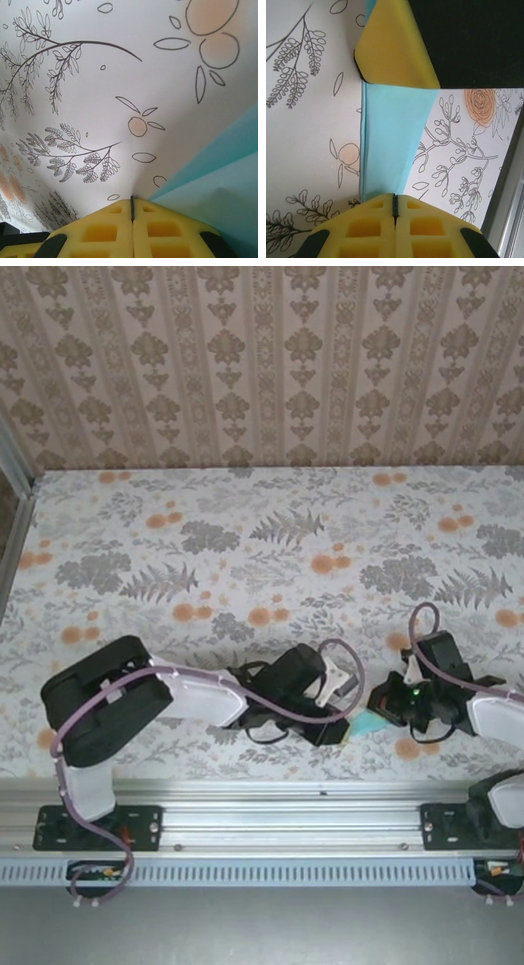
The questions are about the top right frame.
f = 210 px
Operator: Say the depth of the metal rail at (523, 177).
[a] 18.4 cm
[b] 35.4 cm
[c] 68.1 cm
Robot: a
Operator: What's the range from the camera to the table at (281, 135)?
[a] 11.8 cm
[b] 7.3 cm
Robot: b
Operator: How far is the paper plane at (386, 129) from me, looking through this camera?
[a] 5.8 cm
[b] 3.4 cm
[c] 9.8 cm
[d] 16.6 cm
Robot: c
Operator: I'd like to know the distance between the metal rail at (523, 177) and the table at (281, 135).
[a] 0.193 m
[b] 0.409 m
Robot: a
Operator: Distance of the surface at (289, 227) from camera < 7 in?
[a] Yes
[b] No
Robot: a
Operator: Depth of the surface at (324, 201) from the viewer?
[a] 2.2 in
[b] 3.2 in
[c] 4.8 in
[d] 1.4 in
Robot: b
